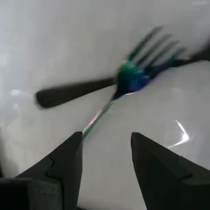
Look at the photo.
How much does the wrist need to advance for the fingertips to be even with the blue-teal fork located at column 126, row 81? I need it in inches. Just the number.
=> 1.7
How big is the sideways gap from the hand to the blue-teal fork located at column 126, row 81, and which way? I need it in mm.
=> right: 17
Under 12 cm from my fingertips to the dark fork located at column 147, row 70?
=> yes
